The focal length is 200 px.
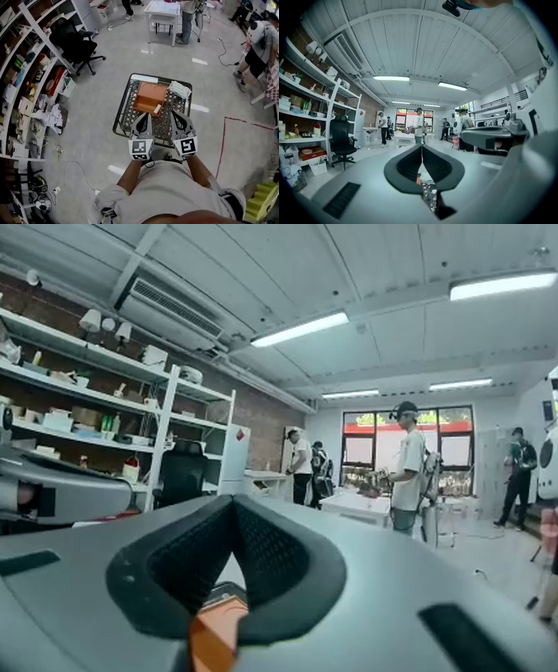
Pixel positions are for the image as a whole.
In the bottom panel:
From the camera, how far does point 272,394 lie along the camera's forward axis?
14.678 ft

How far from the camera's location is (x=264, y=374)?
169.86 inches

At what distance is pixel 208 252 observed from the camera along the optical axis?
1.189 m

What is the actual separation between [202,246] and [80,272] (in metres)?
1.739

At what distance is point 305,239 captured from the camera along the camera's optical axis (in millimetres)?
1111

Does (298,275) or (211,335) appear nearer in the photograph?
(298,275)

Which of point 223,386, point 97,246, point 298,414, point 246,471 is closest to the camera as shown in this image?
point 97,246

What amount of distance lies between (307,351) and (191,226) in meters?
2.576

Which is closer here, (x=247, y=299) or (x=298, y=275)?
(x=298, y=275)

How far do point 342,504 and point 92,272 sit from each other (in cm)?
380.9

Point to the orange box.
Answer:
(213, 642)

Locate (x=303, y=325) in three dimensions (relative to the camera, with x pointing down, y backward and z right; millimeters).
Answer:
(-1264, -1859, 307)

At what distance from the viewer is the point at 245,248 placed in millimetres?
1192

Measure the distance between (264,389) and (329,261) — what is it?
117.62 inches

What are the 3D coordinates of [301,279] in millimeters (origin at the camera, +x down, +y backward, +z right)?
(-1687, -1602, 326)

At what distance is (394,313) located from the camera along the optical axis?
1.985 metres

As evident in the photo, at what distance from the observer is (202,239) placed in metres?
1.034

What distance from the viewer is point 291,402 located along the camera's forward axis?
505.5cm
